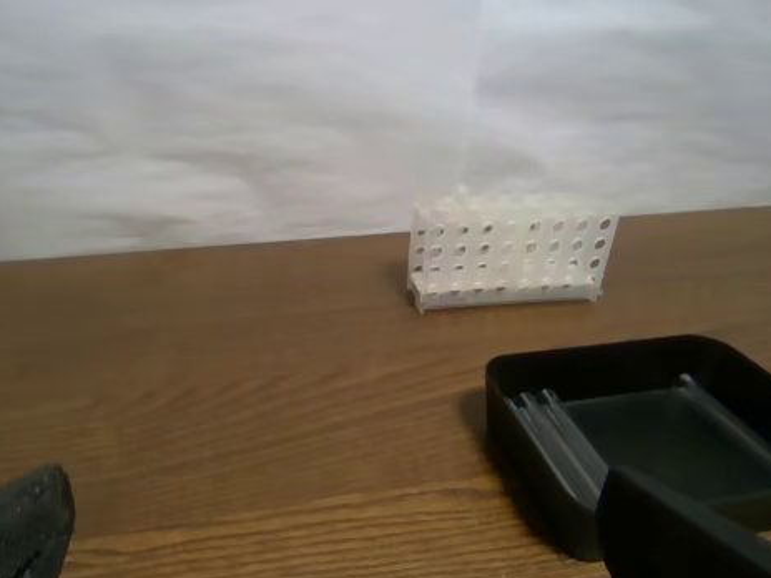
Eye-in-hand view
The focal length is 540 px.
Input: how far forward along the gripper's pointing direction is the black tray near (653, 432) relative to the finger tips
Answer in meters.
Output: The approach depth from the fingertips to the black tray near (653, 432) is about 0.215 meters.
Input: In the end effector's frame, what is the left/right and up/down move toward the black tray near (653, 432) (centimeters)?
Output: The in-plane displacement from the gripper axis to the black tray near (653, 432) amounts to 20.9 centimeters to the right and 16.3 centimeters down.
